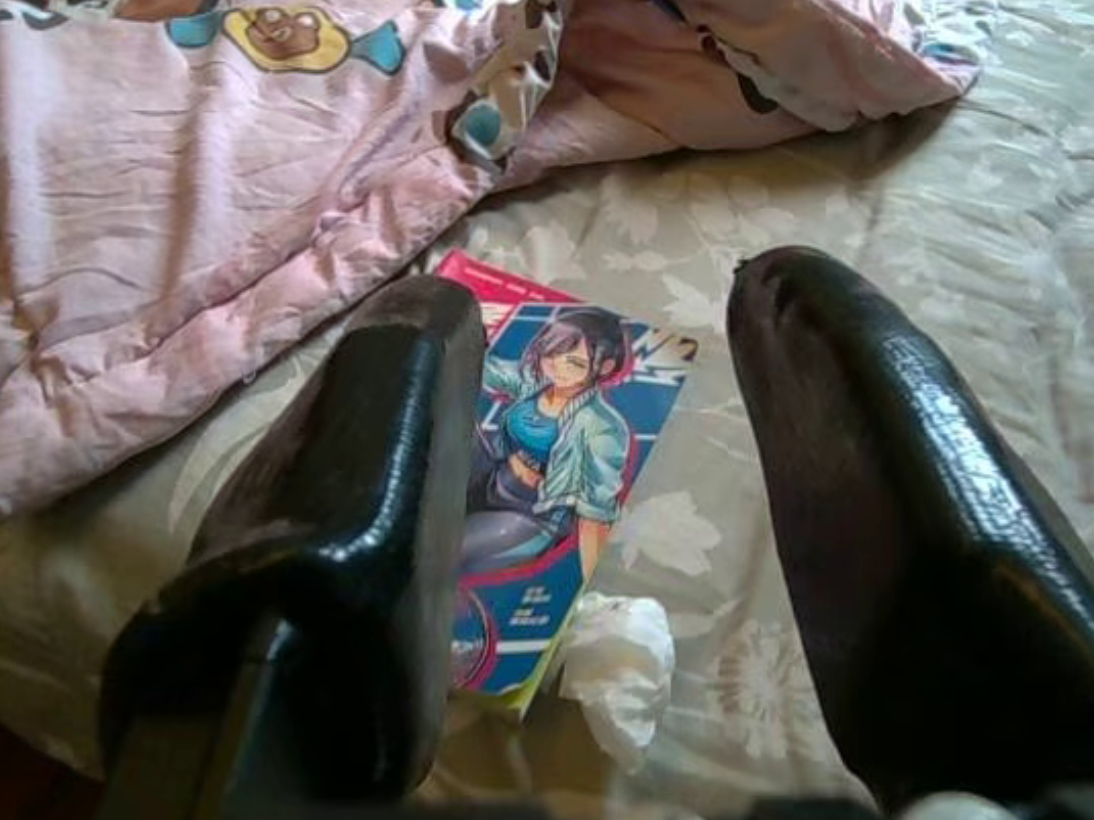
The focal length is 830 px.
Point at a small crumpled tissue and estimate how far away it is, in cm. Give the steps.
Pixel: (618, 671)
Edges: (607, 751), (624, 597)
Apparent size = sqrt((624 - 607)**2 + (751 - 597)**2) = 155 px
Physical size ~ 5.8 cm
Depth = focal length * physical size / apparent size = 830 * 5.8 / 155 = 31.1 cm
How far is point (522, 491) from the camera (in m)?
0.37
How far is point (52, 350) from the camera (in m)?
0.37
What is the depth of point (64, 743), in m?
0.47
